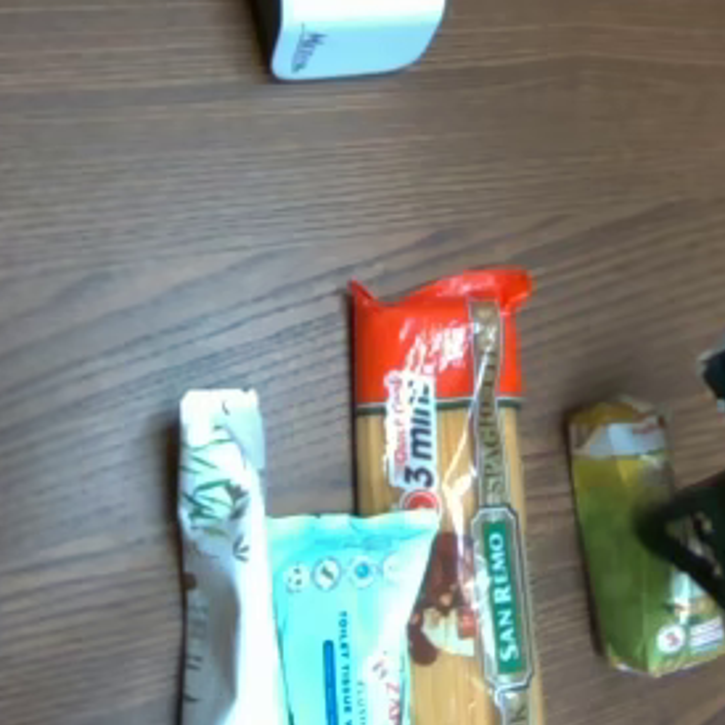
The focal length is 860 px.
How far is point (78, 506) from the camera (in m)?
0.374
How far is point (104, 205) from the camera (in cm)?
40.8
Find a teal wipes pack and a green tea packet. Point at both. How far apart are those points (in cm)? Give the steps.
Teal wipes pack: at (347, 559), depth ≈ 37.7 cm
Green tea packet: at (660, 620), depth ≈ 41.6 cm
Gap across the image ≈ 15.4 cm
Depth gap = 41.6 − 37.7 = 3.9 cm
Distance = √(gap across the image² + depth gap²) = √(15.4² + 3.9²) = 15.9 cm
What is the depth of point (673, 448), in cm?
49.9
